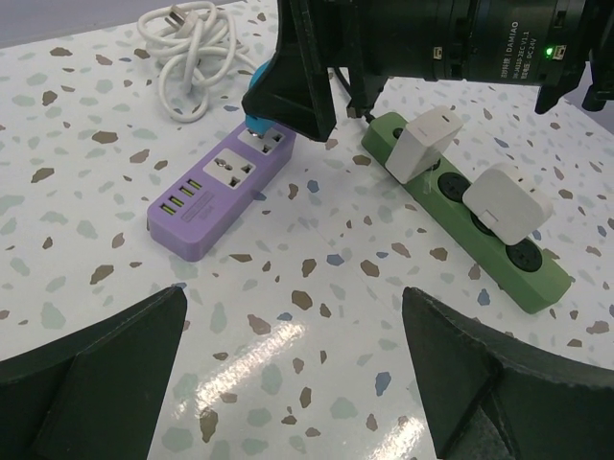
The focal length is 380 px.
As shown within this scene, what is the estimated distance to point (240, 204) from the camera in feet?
1.030

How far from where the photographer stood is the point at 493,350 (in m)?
0.083

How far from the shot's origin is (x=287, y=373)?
0.890 feet

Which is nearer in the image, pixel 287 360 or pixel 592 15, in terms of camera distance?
pixel 592 15

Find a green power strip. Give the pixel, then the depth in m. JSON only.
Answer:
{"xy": [467, 216], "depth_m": 0.356}

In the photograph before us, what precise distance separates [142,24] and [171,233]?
238mm

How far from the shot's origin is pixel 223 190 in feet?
0.997

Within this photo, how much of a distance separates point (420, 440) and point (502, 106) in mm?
460

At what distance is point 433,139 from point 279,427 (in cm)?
25.4

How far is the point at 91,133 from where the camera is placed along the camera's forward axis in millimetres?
339

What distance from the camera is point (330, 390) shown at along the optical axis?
27.2 cm

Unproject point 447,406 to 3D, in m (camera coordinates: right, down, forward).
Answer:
(0.036, 0.047, 0.100)

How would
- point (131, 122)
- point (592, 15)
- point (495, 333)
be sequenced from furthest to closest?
point (131, 122) → point (592, 15) → point (495, 333)

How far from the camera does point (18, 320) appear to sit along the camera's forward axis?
0.247 metres

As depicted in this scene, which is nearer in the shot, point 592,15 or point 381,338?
point 592,15

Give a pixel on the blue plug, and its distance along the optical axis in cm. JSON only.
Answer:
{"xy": [257, 125], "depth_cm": 30.8}

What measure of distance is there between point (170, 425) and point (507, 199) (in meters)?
0.309

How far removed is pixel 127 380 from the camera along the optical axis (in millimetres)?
100

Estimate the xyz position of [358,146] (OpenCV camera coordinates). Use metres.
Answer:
(0.050, -0.096, 0.413)
